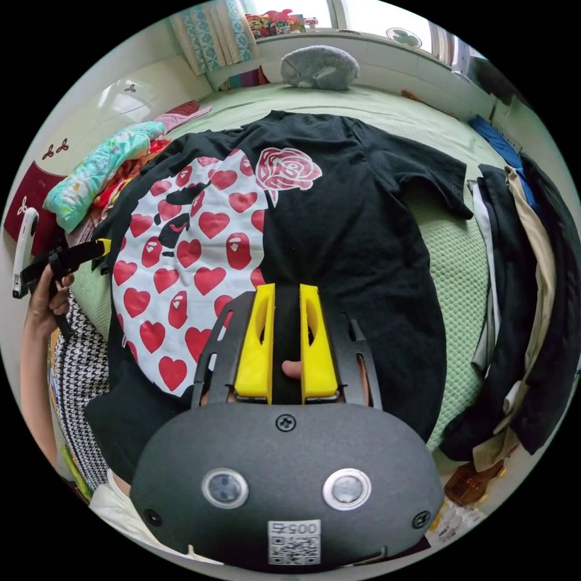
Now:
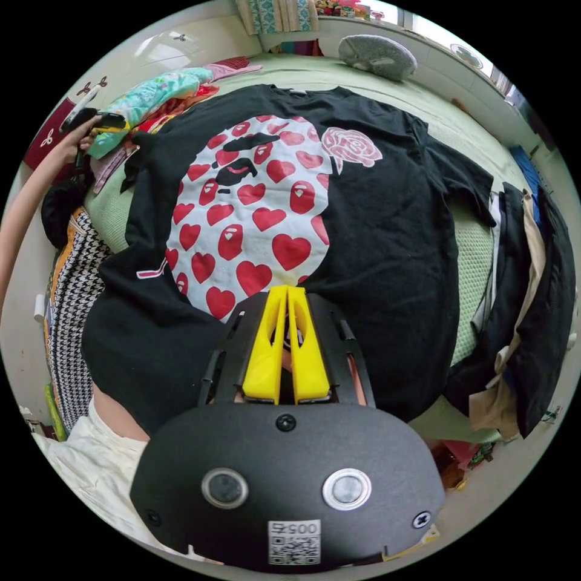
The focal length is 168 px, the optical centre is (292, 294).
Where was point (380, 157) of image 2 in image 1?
[320, 174]
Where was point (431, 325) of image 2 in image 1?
[410, 357]
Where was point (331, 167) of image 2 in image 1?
[266, 201]
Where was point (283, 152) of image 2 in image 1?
[215, 200]
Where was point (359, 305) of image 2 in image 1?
hidden
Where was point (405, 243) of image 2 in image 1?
[359, 268]
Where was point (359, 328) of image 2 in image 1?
hidden
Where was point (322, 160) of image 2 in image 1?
[257, 196]
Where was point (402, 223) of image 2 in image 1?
[352, 244]
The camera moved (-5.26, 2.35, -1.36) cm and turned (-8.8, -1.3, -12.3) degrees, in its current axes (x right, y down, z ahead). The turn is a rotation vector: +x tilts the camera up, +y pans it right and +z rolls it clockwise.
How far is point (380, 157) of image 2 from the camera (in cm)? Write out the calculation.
In image 1: (320, 174)
Lens distortion: too large to triangulate
Depth ≈ 17.7 cm
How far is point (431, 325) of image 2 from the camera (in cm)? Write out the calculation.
In image 1: (410, 357)
Lens distortion: too large to triangulate
Depth ≈ 13.7 cm
